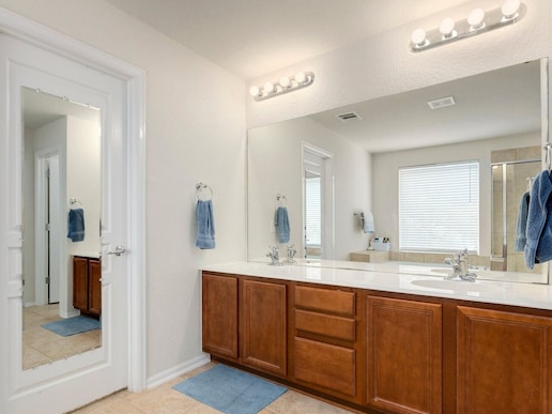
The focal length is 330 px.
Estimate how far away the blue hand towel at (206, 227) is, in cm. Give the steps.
Edges: (205, 199), (205, 249)
True span ≈ 38.8 cm
Apparent span = 249 − 199 = 50 px
Depth = focal length × true span / apparent span = 330 × 38.8 / 50 = 256.1 cm
